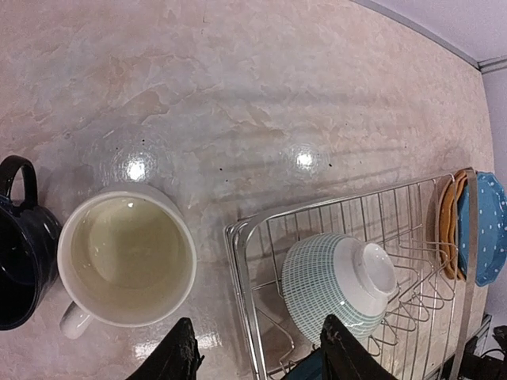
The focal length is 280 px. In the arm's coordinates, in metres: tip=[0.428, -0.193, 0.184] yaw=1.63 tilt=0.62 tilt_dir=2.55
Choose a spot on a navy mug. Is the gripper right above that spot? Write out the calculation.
Navy mug: at (16, 261)
Spot straight below the gripper: (183, 251)
Gap right in the image ≈ -0.167 m
Gap up in the image ≈ -0.006 m
Image right, in the arm's axes = (cos(yaw), sin(yaw)) = (cos(1.63), sin(1.63)) = (-0.059, 0.998)
Image up, in the arm's axes = (-sin(yaw), cos(yaw)) = (-0.998, -0.059)
Move = gap right × image right + gap up × image up = -0.167 × (-0.059, 0.998) + (-0.006) × (-0.998, -0.059) = (0.016, -0.166) m
New position = tip + move = (0.428, -0.193) + (0.016, -0.166) = (0.444, -0.359) m
Distance to move = √(0.016² + (-0.166)²) = 0.167 m
Lined up (within 0.02 m)? 0.167 ≥ 0.02, so no
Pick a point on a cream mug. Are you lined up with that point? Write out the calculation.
Cream mug: at (127, 256)
Spot straight below the gripper: (183, 251)
Gap right in the image ≈ -0.053 m
Gap up in the image ≈ -0.001 m
Image right, in the arm's axes = (cos(yaw), sin(yaw)) = (cos(1.63), sin(1.63)) = (-0.059, 0.998)
Image up, in the arm's axes = (-sin(yaw), cos(yaw)) = (-0.998, -0.059)
Move = gap right × image right + gap up × image up = -0.053 × (-0.059, 0.998) + (-0.001) × (-0.998, -0.059) = (0.004, -0.053) m
New position = tip + move = (0.428, -0.193) + (0.004, -0.053) = (0.432, -0.246) m
Distance to move = √(0.004² + (-0.053)²) = 0.053 m
Lined up (within 0.02 m)? 0.053 ≥ 0.02, so no
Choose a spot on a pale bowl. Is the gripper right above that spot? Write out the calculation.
Pale bowl: at (337, 285)
Spot straight below the gripper: (183, 251)
Gap right in the image ≈ 0.092 m
Gap up in the image ≈ -0.017 m
Image right, in the arm's axes = (cos(yaw), sin(yaw)) = (cos(1.63), sin(1.63)) = (-0.059, 0.998)
Image up, in the arm's axes = (-sin(yaw), cos(yaw)) = (-0.998, -0.059)
Move = gap right × image right + gap up × image up = 0.092 × (-0.059, 0.998) + (-0.017) × (-0.998, -0.059) = (0.012, 0.093) m
New position = tip + move = (0.428, -0.193) + (0.012, 0.093) = (0.440, -0.100) m
Distance to move = √(0.012² + 0.093²) = 0.094 m
Lined up (within 0.02 m)? 0.094 ≥ 0.02, so no
